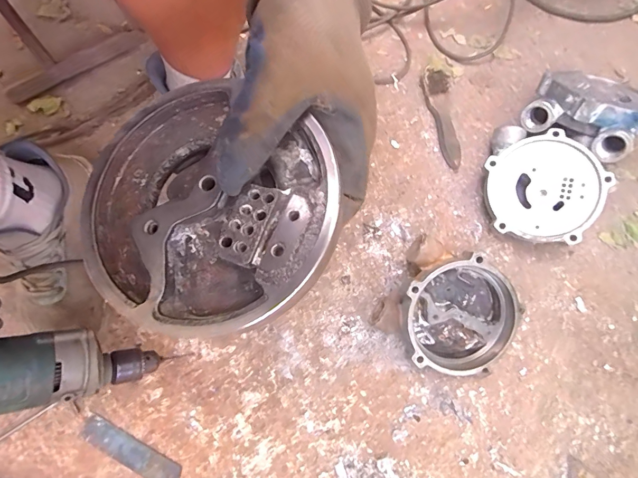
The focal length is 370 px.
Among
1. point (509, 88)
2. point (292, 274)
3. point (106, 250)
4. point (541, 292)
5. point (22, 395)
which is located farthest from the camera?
point (509, 88)

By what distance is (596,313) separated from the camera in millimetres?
601

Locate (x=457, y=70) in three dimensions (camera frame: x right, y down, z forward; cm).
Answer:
(26.2, -31.7, 70.1)

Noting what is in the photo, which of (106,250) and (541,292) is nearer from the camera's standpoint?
(106,250)

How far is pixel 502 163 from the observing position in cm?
58.9

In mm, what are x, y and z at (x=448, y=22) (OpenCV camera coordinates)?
(252, -422, 723)

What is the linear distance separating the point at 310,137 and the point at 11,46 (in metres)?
0.799

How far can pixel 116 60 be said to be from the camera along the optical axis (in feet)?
2.221

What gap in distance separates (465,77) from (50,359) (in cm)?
77.0

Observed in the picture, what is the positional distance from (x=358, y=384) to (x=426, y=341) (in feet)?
0.404

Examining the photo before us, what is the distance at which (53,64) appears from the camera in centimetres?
64.6

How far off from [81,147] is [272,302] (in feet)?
2.113

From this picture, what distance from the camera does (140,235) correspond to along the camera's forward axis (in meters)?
0.200

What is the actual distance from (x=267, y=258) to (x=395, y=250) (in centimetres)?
45.3

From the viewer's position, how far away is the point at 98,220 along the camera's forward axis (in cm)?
21.3

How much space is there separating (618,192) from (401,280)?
421mm

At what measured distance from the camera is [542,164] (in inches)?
22.75

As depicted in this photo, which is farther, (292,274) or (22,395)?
(22,395)

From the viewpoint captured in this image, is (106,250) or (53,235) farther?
(53,235)

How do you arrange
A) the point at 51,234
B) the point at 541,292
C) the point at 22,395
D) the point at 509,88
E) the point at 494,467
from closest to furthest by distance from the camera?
the point at 22,395 → the point at 51,234 → the point at 494,467 → the point at 541,292 → the point at 509,88

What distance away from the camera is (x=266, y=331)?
22.61 inches

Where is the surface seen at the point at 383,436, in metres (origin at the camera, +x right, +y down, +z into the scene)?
(0.095, 0.293, 0.550)

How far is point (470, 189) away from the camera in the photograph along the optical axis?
639 millimetres
